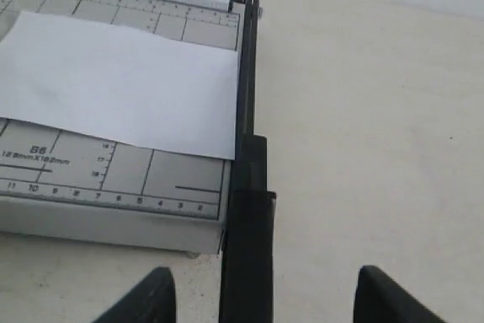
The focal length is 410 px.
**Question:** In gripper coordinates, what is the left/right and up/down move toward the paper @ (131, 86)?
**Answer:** Left: 83 mm / up: 39 mm

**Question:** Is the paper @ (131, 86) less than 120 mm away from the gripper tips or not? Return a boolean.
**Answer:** False

